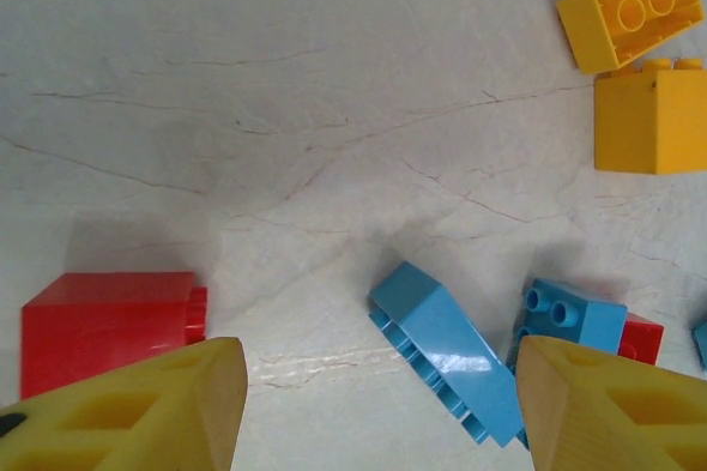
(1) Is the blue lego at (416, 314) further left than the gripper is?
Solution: no
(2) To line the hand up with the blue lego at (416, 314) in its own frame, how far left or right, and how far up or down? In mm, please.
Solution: right: 12mm; down: 29mm
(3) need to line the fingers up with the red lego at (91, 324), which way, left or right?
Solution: left
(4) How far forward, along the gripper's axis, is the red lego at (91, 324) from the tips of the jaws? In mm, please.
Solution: around 24mm
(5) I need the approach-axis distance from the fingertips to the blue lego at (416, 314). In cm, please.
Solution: around 4.7cm
